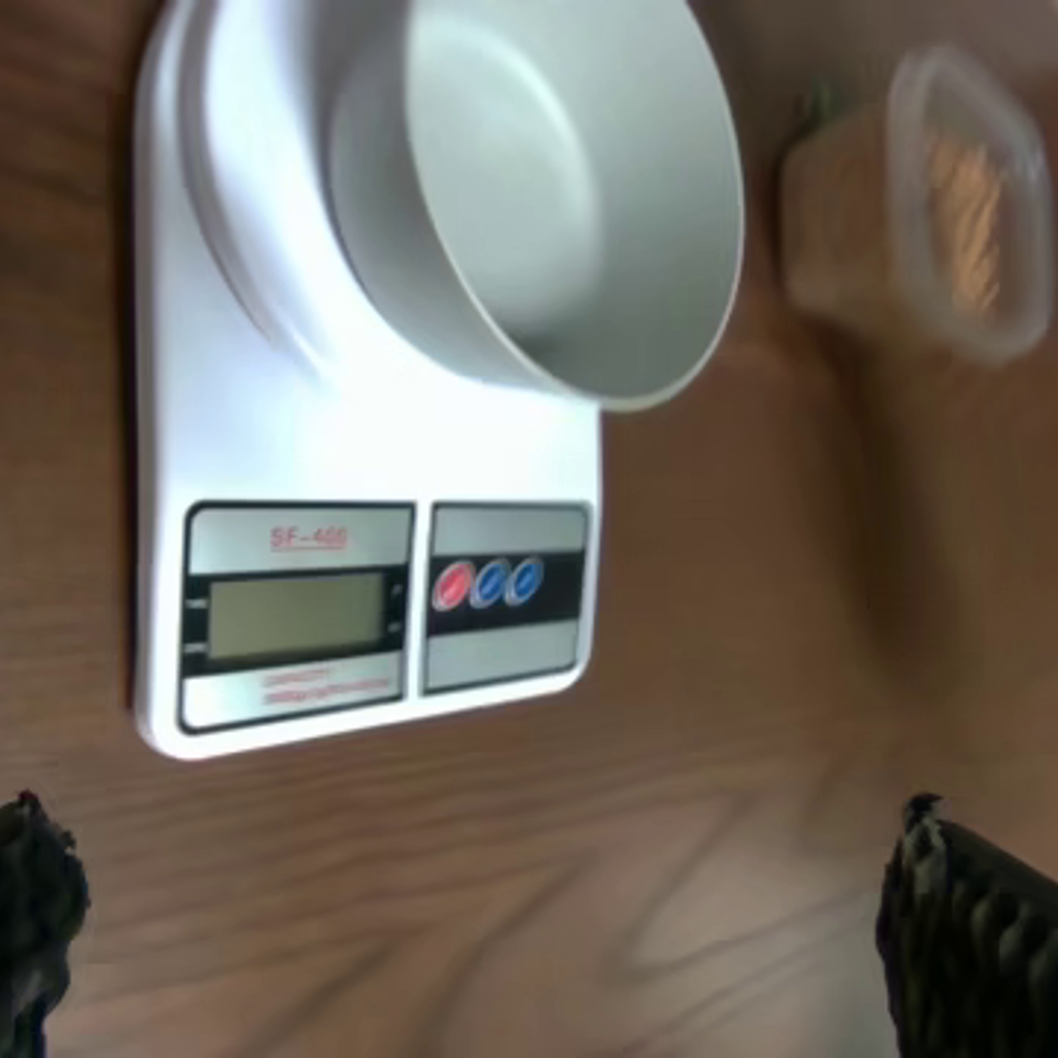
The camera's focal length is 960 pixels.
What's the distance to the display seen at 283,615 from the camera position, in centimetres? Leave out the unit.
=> 24.0
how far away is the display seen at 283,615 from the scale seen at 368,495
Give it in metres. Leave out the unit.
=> 0.039
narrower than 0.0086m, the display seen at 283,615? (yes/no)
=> no
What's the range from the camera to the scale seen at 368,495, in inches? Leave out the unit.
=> 10.0
